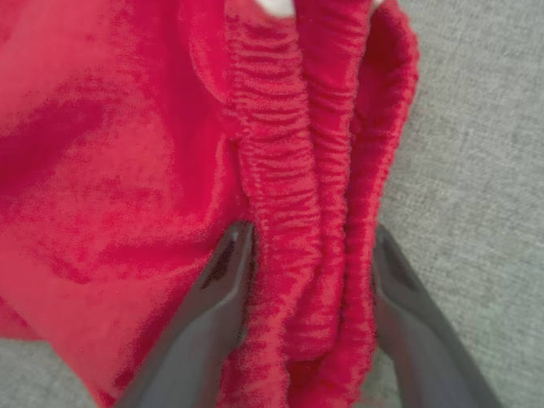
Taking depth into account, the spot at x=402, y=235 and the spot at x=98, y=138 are 0.09 meters apart.
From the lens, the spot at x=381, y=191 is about 0.10 meters away.
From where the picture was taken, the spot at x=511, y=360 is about 0.09 meters away.
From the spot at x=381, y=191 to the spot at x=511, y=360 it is 0.05 meters.
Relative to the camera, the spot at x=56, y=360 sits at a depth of 0.10 meters.
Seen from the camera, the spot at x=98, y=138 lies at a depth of 0.11 meters.
